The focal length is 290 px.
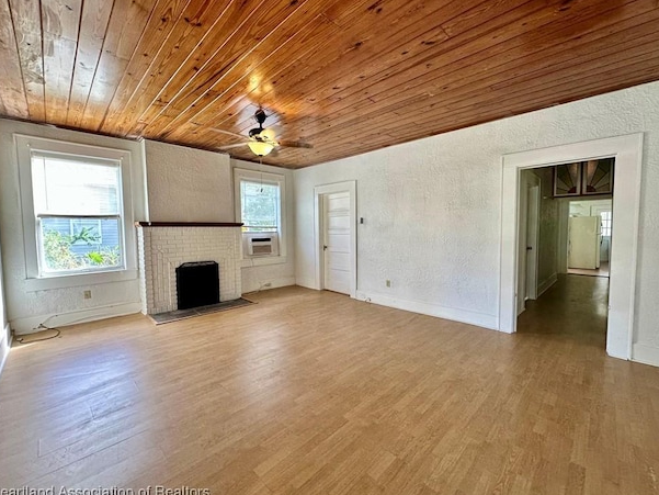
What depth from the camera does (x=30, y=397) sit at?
2343 millimetres

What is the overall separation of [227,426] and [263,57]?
260 centimetres

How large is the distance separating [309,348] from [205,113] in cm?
284

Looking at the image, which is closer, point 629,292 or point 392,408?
point 392,408

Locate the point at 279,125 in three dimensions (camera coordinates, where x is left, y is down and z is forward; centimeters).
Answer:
(62, -151, 362)

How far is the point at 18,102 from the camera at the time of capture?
10.1ft

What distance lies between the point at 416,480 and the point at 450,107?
3228mm

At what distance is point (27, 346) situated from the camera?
3362 mm

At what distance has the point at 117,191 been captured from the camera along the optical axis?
4.40 m

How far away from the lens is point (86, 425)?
2017 millimetres

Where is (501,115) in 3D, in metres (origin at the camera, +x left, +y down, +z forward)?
(-2.01, -1.54, 3.34)

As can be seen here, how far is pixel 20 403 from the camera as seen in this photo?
227 centimetres

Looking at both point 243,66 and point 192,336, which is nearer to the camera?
point 243,66

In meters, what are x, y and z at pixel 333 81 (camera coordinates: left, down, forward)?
(-0.04, -1.45, 2.54)

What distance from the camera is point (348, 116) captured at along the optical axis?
3358mm

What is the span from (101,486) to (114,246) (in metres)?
3.73

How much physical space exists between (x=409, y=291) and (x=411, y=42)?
334cm

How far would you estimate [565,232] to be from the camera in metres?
7.54

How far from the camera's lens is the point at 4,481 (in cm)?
158

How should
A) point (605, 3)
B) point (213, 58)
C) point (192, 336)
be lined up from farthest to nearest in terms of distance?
point (192, 336) > point (213, 58) > point (605, 3)

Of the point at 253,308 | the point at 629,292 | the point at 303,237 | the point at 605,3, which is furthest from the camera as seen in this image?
the point at 303,237

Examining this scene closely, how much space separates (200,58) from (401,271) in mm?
3656
